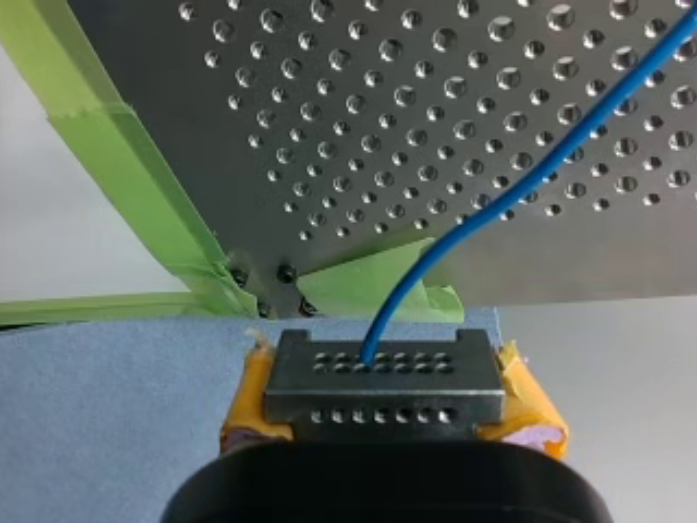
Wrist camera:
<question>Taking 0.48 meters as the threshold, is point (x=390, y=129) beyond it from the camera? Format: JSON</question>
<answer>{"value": false}</answer>
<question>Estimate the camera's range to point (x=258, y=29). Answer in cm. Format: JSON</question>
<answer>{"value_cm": 25.1}</answer>
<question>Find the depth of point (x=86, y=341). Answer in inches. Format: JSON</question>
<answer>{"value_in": 18.3}</answer>
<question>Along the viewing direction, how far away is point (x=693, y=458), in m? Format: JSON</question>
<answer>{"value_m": 0.526}</answer>
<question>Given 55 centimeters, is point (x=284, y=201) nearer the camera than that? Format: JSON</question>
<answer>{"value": true}</answer>
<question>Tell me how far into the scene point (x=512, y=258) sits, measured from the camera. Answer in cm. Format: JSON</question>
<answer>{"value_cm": 32.2}</answer>
